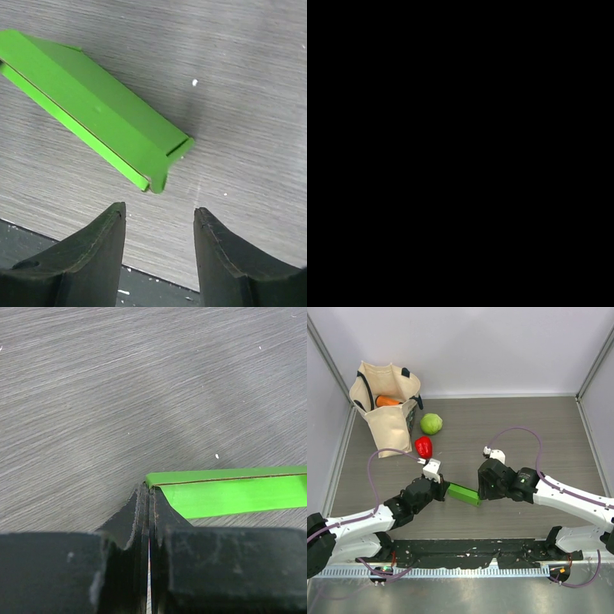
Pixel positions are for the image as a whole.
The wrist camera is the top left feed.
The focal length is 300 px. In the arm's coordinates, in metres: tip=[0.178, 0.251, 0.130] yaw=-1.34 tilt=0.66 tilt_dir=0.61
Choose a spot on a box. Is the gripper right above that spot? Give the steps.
Box: pixel (95, 109)
Spot straight below the gripper: (197, 163)
Error right in the picture ≈ -0.050 m
Error up in the picture ≈ 0.048 m
Picture right, in the arm's axes = (cos(yaw), sin(yaw)) = (cos(-1.34), sin(-1.34)) = (0.229, -0.973)
Picture up, in the arm's axes = (-sin(yaw), cos(yaw)) = (0.973, 0.229)
Move = error right × picture right + error up × picture up = -0.050 × (0.229, -0.973) + 0.048 × (0.973, 0.229) = (0.035, 0.060) m
Goal = tip + move = (0.178, 0.251) + (0.035, 0.060) = (0.213, 0.311) m
Length of the move = √(0.035² + 0.060²) = 0.069 m
Lined up (within 0.02 m)? 0.069 ≥ 0.02, so no
